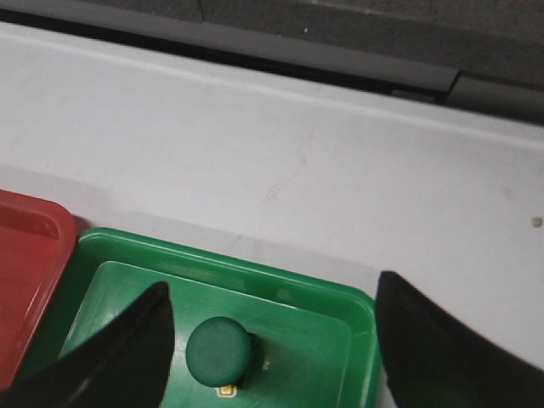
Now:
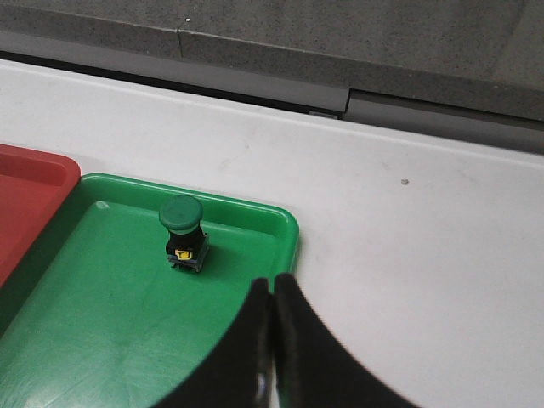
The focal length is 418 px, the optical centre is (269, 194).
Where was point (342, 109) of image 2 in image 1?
[445, 89]
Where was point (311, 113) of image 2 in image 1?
[395, 93]
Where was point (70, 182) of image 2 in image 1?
[62, 247]
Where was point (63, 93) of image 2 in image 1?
[46, 71]
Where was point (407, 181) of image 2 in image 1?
[540, 221]
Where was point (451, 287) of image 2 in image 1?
out of view
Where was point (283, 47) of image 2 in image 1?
[365, 11]
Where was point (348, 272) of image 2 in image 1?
hidden
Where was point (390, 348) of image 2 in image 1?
out of view
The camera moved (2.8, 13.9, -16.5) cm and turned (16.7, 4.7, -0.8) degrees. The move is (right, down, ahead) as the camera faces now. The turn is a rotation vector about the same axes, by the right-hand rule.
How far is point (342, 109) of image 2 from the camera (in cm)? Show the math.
Match in image 1: (445, 89)
Lens distortion: small
With the camera's turn undone = (445, 89) rotated by (-16.7, -4.7, 0.8) degrees = (402, 216)
Parallax in y = 216 − 109 = 107 px
Pixels from centre = 216 − 194 = 22 px
Depth = (focal length × move down − pixels from centre × move ahead) / parallax = (418 × 13.9 − 22 × (-16.5)) / 107 = (5810.2 − (-363)) / 107 = 6173.2 / 107 = 57.7 cm
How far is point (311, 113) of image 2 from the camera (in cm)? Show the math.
Match in image 1: (395, 93)
Lens distortion: small
With the camera's turn undone = (395, 93) rotated by (-16.7, -4.7, 0.8) degrees = (356, 219)
Parallax in y = 219 − 113 = 106 px
Pixels from centre = 219 − 194 = 25 px
Depth = (focal length × move down − pixels from centre × move ahead) / parallax = (418 × 13.9 − 25 × (-16.5)) / 106 = (5810.2 − (-412.5)) / 106 = 6222.7 / 106 = 58.7 cm
